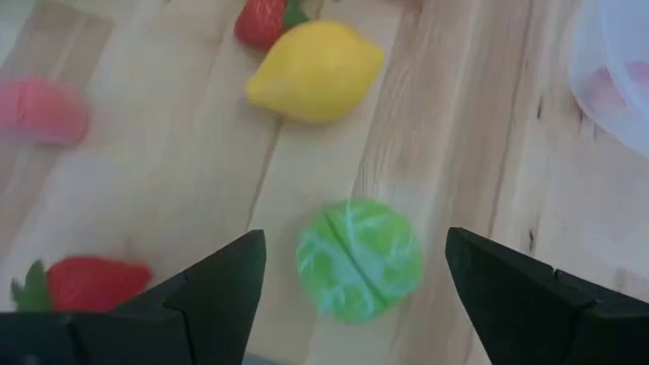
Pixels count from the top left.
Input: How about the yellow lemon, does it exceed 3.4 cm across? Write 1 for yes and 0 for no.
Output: 1
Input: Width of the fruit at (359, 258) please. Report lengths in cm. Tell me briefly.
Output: Close to 4.8 cm.
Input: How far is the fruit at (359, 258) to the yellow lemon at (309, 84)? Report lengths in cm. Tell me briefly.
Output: Best guess: 7.3 cm.
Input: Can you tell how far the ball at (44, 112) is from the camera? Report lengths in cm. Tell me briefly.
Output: That's 13.4 cm.
